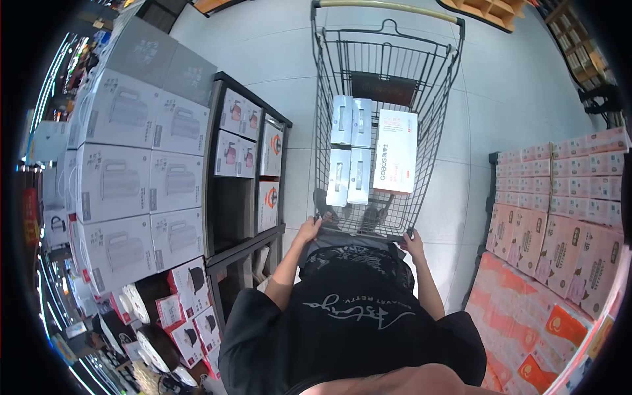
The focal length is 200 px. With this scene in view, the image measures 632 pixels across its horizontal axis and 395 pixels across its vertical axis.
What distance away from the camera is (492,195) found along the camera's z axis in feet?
3.82

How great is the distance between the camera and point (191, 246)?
0.61 metres

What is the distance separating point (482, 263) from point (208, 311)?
5.720ft

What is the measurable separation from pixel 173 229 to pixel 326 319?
587mm

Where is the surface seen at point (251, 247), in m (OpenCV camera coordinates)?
(-0.424, 0.270, 1.055)

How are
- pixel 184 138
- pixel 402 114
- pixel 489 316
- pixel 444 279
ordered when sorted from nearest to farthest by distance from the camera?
pixel 184 138 < pixel 402 114 < pixel 489 316 < pixel 444 279

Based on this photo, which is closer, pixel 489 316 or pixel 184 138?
pixel 184 138

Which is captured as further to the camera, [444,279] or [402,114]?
[444,279]

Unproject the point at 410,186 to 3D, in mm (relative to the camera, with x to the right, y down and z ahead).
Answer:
(293, -45, 680)

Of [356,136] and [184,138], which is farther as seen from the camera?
[356,136]

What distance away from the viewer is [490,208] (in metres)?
1.17

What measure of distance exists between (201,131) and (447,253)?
67.60 inches

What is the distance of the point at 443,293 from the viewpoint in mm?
1395

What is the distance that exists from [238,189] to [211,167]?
0.36 m

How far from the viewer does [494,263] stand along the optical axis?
0.99 meters

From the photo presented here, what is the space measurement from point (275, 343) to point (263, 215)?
3.442 feet

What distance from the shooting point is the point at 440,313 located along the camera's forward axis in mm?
402

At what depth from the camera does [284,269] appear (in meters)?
0.51

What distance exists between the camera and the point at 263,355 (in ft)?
0.58

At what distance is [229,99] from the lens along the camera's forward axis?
72.3 centimetres

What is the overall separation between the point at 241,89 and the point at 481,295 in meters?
1.98

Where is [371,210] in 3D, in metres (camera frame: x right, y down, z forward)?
(0.318, 0.085, 1.446)

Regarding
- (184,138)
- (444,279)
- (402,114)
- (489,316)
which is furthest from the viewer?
(444,279)
